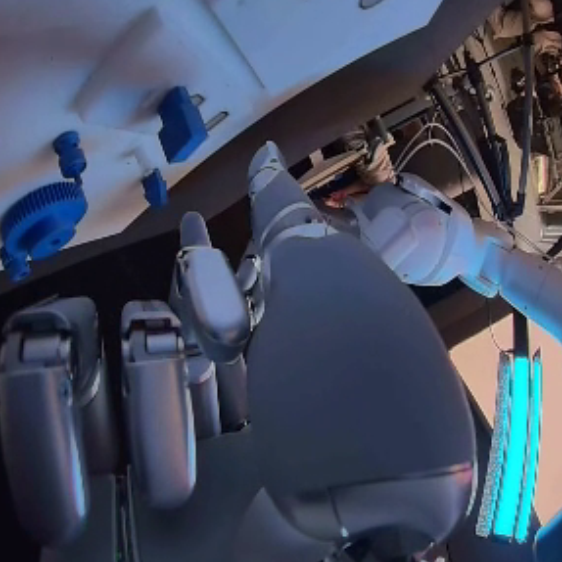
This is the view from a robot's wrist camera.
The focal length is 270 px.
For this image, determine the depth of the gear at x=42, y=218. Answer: 11.4 cm
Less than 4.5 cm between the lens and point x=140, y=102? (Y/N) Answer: N
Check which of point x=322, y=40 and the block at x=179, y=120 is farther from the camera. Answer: Point x=322, y=40
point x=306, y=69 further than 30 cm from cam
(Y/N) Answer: N
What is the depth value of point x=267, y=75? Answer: 15.0 cm
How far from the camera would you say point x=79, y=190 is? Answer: 13.4 cm
